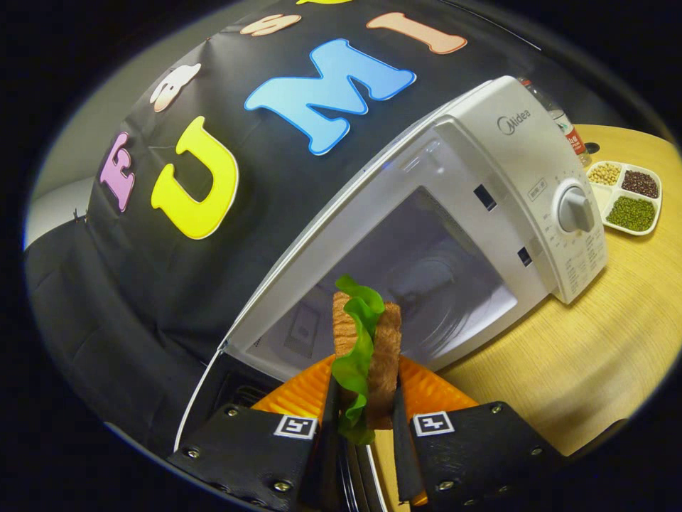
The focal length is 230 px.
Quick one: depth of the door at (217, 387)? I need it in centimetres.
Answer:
16.2
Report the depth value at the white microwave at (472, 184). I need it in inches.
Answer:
5.1
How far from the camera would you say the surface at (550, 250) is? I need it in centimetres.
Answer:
11.9
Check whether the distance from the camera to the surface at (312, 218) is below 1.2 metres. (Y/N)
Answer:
Y
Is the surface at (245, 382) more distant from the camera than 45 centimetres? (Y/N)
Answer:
N
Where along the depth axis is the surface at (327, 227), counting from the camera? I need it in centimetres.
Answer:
15.8
